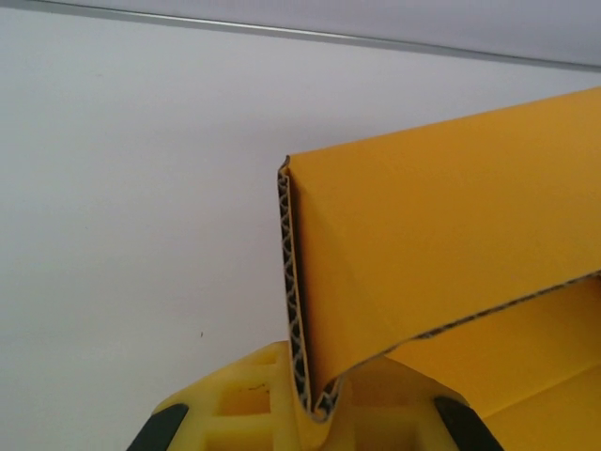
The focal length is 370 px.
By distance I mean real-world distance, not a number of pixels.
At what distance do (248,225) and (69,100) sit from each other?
8.02 inches

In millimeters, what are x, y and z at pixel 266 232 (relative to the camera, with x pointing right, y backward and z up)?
(-26, -309, -6)

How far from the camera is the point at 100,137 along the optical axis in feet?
1.050

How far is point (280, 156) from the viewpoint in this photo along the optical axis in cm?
35.4

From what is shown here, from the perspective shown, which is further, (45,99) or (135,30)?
(135,30)

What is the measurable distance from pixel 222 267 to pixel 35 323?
12.7 cm

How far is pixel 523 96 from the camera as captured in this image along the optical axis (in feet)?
1.640

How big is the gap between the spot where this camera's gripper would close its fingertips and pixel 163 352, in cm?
18.6

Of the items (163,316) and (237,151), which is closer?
(163,316)

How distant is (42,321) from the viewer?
0.788 feet

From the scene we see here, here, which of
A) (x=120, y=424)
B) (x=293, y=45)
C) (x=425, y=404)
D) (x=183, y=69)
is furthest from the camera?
(x=293, y=45)

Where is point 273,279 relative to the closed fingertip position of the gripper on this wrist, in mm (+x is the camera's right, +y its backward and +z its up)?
(-21, -197, -8)

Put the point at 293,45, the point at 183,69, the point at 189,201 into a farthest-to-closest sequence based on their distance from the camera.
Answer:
the point at 293,45 > the point at 183,69 > the point at 189,201

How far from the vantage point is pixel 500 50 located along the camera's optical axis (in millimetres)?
546

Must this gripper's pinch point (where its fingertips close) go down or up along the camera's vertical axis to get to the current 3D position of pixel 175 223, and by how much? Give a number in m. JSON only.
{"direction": "up", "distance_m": 0.036}

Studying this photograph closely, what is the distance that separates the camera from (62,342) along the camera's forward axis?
0.237 metres

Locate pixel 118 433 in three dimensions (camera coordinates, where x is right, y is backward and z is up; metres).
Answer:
(-0.108, -0.219, -0.125)

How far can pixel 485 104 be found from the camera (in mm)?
471

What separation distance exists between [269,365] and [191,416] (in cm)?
2.1

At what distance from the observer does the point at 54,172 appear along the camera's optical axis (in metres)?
0.294

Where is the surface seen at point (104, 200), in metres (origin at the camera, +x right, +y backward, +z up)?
(-0.154, -0.292, 0.020)

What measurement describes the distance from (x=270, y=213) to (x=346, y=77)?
218mm

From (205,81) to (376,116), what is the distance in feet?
0.620

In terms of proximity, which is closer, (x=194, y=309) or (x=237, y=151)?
(x=194, y=309)

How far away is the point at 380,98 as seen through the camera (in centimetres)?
43.0

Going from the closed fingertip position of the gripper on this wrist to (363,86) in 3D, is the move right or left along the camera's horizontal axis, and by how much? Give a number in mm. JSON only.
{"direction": "right", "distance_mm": 76}

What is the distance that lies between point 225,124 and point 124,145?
0.310ft
